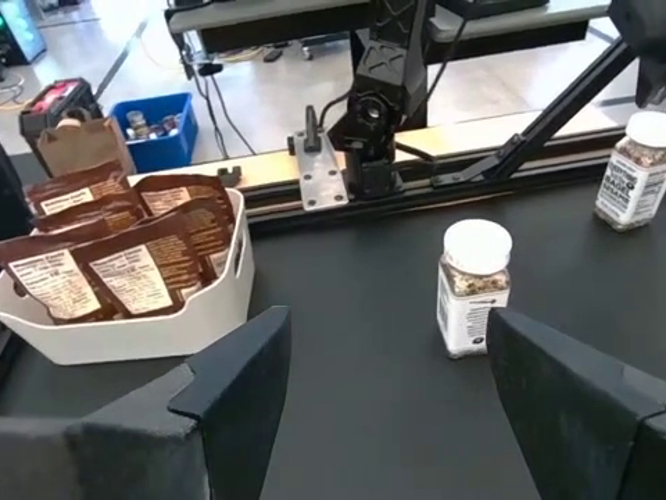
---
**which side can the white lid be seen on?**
Right

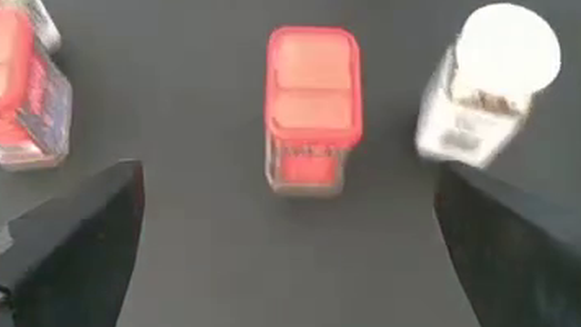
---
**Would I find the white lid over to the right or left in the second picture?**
Right

